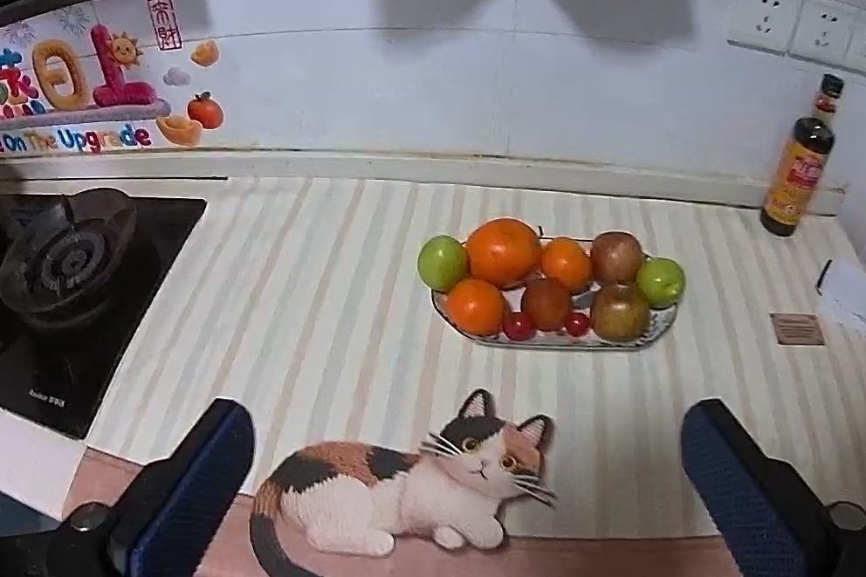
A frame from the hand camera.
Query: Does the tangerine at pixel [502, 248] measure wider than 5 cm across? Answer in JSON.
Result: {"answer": true}
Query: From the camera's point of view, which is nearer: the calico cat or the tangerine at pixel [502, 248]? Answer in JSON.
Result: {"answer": "calico cat"}
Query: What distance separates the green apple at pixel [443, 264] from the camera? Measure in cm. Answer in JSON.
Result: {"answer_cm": 54.3}
